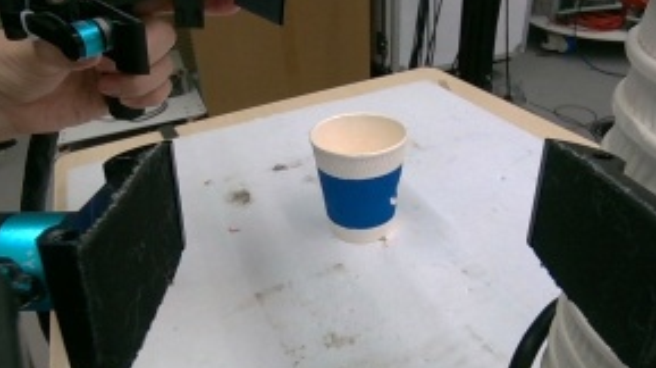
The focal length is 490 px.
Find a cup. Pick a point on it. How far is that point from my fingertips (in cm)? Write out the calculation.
Where the fingertips would meet: at (356, 234), depth ≈ 11.2 cm
Cup: at (362, 176), depth ≈ 38.4 cm
Ahead = object depth - fingertip depth = 38.4 - 11.2 = 27.2 cm
Right of the fingertips ≈ 2.7 cm
Down from the fingertips ≈ -2.6 cm
Distance = √(ahead² + right² + down²) = √(27.2² + 2.7² + (-2.6)²) = 27.5 cm
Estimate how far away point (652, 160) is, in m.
0.11
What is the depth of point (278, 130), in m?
0.63
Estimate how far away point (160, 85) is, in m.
0.32
